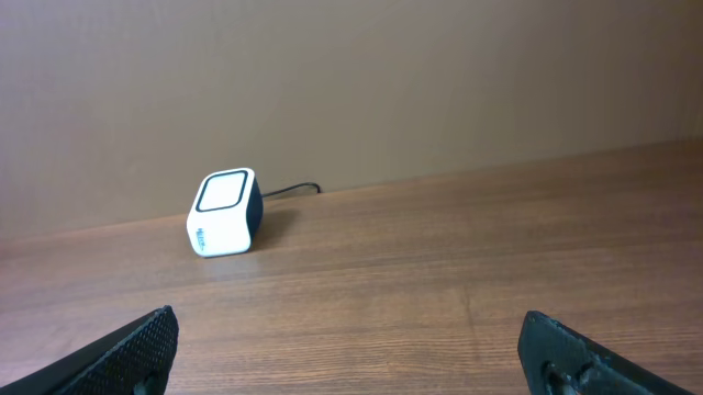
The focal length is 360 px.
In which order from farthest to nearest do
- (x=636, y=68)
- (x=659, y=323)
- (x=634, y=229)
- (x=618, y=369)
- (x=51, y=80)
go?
(x=51, y=80)
(x=636, y=68)
(x=634, y=229)
(x=659, y=323)
(x=618, y=369)

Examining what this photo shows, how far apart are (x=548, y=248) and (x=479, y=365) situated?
17.6 cm

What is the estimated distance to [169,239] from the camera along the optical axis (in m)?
0.593

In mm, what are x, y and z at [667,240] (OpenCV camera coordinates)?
(327, 46, 361)

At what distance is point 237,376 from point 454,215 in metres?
0.326

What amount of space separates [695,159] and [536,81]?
0.239m

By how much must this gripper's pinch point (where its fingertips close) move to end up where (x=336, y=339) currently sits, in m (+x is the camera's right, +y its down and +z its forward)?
(-0.011, 0.099, 0.238)

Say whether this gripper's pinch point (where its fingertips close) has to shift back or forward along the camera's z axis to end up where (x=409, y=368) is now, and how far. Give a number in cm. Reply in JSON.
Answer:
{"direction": "forward", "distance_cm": 19.5}

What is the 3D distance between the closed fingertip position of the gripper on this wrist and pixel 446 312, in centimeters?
26.8

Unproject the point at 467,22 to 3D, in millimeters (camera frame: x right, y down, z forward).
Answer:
(170, -248, 506)

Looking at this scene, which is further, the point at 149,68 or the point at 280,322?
the point at 149,68

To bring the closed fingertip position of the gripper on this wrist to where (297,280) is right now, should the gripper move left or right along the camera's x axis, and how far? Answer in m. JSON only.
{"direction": "left", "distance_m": 0.061}

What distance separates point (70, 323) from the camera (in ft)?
1.434

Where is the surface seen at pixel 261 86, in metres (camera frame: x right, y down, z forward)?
(-0.138, -0.176, 0.568)

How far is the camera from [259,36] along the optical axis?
0.535 metres

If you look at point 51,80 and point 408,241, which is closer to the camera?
point 408,241

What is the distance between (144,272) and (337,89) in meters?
0.398

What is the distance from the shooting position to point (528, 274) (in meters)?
0.357

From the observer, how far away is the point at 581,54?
51.4 centimetres

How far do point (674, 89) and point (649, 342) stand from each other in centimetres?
45.5

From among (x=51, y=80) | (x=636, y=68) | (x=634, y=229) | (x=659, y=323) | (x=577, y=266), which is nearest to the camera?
(x=659, y=323)

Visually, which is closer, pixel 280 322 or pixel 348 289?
pixel 280 322

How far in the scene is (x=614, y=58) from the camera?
51.3 centimetres

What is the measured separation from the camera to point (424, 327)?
1.063 feet

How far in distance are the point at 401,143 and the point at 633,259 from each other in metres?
0.348

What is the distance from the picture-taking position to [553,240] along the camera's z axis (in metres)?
0.397

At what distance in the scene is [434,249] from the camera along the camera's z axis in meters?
0.426
